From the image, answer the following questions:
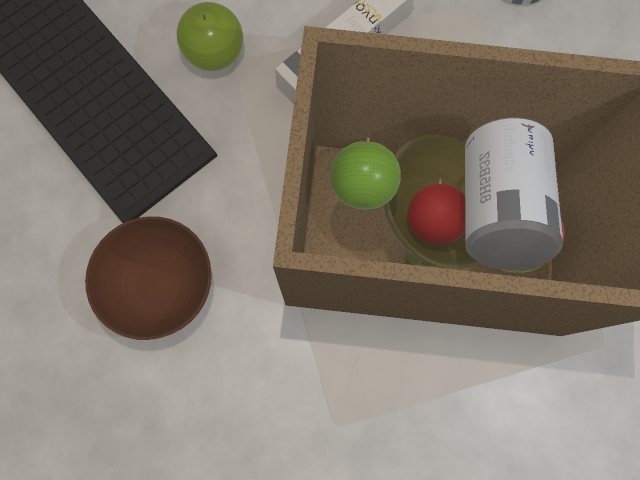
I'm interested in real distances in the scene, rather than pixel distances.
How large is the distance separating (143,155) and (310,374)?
307mm

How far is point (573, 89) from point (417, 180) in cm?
17.4

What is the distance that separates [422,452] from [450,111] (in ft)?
1.14

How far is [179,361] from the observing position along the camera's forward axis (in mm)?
640

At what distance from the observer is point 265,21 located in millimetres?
738

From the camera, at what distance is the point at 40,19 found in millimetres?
716

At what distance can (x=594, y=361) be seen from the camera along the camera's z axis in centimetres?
64.6

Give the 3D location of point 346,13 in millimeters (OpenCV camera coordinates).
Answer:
(30, -260, 690)

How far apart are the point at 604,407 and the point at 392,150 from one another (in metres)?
0.36

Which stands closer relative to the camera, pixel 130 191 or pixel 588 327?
pixel 588 327

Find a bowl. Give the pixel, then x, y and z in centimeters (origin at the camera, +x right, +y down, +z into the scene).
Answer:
(148, 278), at (-18.7, 4.2, 65.7)

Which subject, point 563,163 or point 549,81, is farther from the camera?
point 563,163

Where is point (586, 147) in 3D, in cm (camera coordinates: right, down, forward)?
(26.9, -9.3, 60.8)

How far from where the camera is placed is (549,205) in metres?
0.46

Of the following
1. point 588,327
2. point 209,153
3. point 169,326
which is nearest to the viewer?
point 588,327

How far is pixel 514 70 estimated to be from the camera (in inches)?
19.47

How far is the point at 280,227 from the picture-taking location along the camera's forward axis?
44.8 cm

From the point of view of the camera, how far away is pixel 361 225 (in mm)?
674
